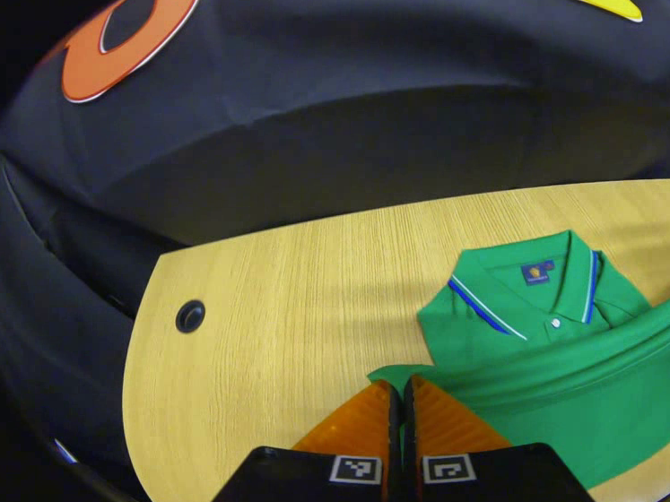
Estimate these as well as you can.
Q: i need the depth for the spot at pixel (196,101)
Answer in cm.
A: Around 24.4 cm.
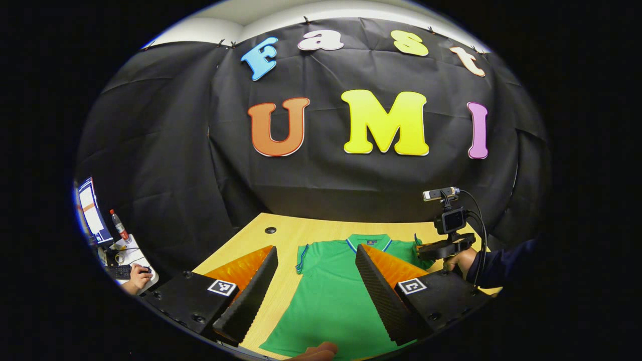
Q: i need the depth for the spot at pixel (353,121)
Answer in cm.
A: Around 55.5 cm.
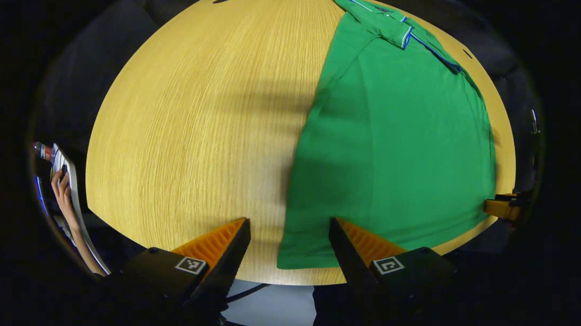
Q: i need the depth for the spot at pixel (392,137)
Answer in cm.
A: Around 16.8 cm.
